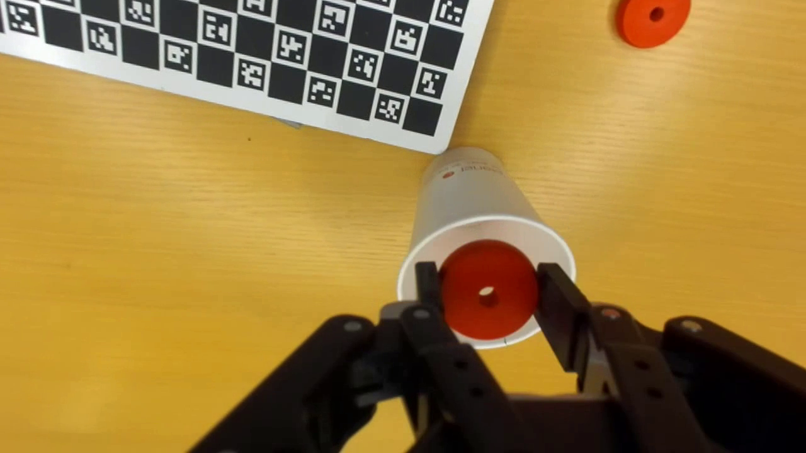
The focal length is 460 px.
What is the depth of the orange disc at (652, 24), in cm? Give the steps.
True size ≈ 3.5 cm
Endpoints: (617, 24), (683, 24)
Size in the image = 683 - 617 = 66 px
Depth = focal length · true size / size in the image = 460 · 3.5 / 66 = 24.4 cm
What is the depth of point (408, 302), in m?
0.142
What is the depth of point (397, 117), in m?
0.275
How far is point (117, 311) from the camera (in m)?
0.388
